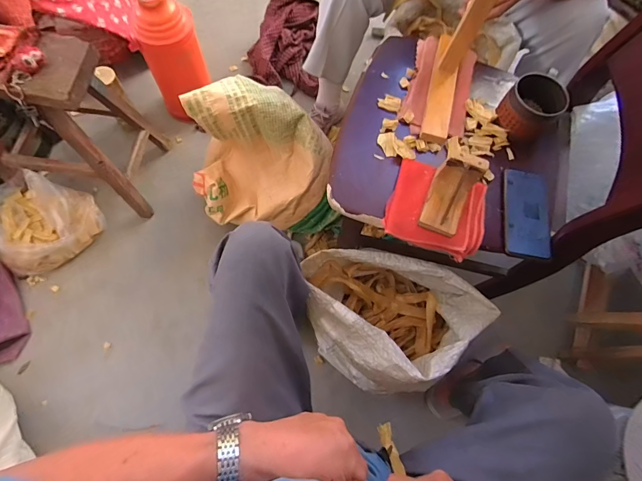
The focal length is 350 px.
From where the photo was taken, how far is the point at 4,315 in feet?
2.895

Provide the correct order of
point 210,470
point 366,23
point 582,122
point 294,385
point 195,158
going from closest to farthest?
point 210,470, point 294,385, point 582,122, point 366,23, point 195,158

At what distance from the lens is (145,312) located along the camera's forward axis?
94.5 cm

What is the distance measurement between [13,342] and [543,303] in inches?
53.53

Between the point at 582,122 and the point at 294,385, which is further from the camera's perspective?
the point at 582,122

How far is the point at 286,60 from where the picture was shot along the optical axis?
1216 mm

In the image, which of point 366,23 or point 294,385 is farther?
point 366,23

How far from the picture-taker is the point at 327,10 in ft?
2.751

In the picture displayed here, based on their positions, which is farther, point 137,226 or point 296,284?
point 137,226

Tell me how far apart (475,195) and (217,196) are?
1.930ft

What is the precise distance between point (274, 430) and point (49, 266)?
3.032 feet

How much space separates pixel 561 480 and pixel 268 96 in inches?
31.12

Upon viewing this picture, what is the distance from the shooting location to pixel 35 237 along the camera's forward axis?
2.993ft

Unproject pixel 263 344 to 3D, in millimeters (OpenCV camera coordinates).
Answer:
(-79, 145, 488)

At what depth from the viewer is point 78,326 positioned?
926 mm

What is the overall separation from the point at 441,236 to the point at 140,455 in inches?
19.45

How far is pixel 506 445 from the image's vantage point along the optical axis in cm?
46.6

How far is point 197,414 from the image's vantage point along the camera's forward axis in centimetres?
46.9

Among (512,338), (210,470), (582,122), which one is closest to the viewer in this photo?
(210,470)

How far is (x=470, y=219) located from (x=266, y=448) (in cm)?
46.9

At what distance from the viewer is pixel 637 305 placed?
934 millimetres

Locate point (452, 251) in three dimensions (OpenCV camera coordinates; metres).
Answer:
(0.218, 0.018, 0.586)

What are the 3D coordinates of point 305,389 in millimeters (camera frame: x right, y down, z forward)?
(-24, 233, 549)
